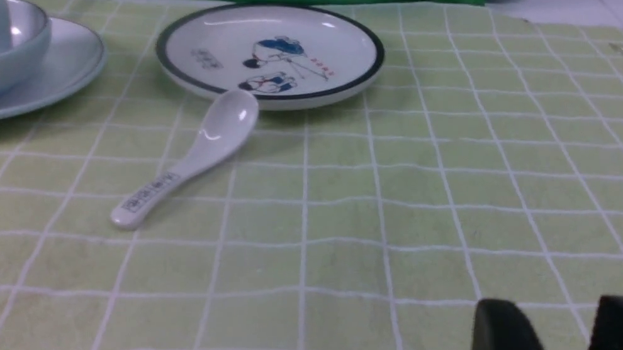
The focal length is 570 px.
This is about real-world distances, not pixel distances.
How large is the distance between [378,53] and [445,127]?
97 millimetres

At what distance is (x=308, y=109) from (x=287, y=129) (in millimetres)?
34

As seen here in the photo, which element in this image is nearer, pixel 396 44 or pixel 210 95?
pixel 210 95

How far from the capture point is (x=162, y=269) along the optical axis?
0.308 m

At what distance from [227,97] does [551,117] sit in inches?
10.22

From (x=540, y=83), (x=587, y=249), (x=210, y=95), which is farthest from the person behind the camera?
(x=540, y=83)

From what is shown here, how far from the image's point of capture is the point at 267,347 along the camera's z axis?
26.7cm

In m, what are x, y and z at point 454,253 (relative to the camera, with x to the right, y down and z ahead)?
(0.083, 0.045, 0.324)

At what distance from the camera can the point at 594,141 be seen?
430 millimetres

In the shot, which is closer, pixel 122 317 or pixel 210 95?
pixel 122 317

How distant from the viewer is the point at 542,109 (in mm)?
469

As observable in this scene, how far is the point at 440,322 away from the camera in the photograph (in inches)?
11.11

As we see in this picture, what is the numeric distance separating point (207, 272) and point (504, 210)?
18.7 cm

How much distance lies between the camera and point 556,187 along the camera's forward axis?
0.380m

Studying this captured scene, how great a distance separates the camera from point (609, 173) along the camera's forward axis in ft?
1.295

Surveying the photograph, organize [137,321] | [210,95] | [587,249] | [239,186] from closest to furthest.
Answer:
1. [137,321]
2. [587,249]
3. [239,186]
4. [210,95]

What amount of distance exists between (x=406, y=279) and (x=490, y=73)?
0.288 metres

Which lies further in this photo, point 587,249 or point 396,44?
point 396,44

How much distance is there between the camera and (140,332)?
0.274m

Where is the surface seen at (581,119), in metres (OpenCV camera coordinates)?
(0.221, -0.046, 0.457)

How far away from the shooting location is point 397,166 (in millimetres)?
395

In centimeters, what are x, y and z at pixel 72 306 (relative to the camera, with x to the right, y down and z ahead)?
(-11.6, 6.4, 28.7)

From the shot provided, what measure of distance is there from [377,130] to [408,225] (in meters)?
0.112
